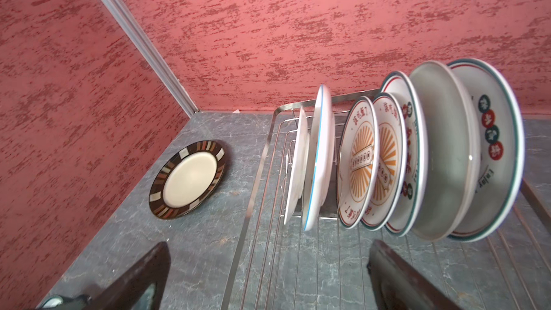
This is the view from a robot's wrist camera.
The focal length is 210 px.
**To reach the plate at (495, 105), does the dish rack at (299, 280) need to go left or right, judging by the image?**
right

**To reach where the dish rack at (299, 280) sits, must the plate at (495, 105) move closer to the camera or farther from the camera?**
farther

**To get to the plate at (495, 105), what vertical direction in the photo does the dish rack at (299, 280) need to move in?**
up

